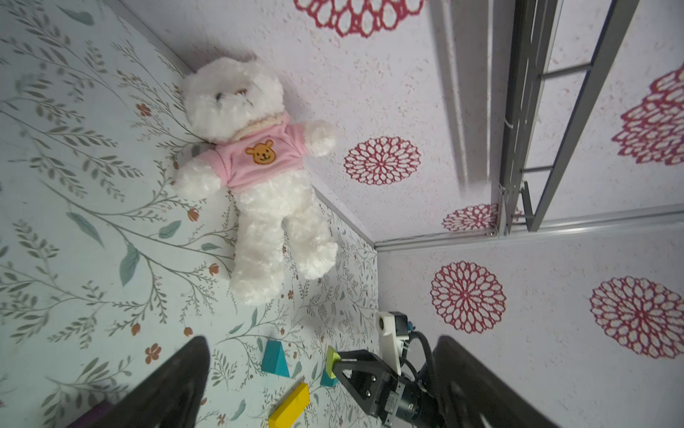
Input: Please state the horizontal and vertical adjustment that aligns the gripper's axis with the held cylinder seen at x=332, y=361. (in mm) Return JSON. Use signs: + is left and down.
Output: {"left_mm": -11, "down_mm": 288}
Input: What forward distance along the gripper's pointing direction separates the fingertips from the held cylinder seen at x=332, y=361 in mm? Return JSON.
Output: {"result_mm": 180}
